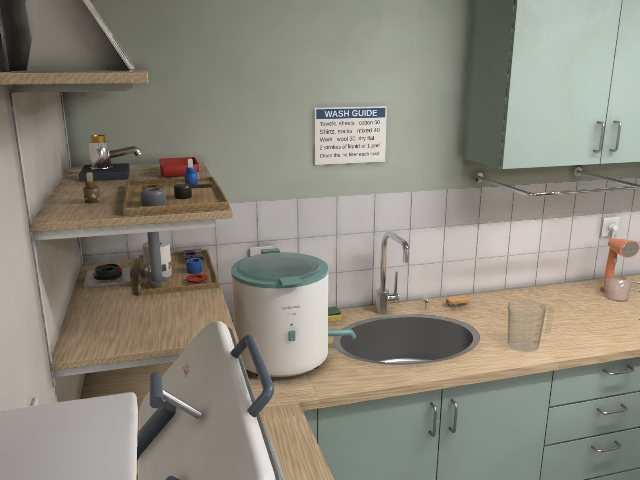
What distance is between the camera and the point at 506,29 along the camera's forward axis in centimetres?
190.8

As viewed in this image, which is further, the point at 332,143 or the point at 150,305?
the point at 332,143

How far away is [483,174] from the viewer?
2.31 meters

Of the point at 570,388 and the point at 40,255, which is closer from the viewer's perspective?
the point at 40,255

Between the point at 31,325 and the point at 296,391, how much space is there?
31.11 inches

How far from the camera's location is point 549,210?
2439mm

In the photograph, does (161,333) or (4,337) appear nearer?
(4,337)

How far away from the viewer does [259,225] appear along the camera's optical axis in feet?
6.92

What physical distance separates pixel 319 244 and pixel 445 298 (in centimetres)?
59.2

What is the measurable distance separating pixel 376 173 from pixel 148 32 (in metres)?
0.92

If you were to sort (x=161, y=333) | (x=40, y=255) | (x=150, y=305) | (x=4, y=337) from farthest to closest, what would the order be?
(x=150, y=305) → (x=161, y=333) → (x=40, y=255) → (x=4, y=337)

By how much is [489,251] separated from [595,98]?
0.71m

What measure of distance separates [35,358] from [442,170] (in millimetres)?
1584

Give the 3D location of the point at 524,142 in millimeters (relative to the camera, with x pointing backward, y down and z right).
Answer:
(-1991, -332, 696)

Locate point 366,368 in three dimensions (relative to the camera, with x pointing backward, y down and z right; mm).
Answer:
(-1838, 403, 146)

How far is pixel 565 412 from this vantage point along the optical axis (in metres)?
1.98

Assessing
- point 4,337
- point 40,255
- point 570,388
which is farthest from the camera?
point 570,388

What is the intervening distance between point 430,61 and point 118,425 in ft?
6.04

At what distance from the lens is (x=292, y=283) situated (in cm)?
165.6

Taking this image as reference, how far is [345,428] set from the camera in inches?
68.75

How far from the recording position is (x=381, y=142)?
7.037 ft

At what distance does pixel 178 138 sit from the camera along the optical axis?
6.407 ft

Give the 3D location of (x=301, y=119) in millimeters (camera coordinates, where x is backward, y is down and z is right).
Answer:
(-2049, -422, -65)
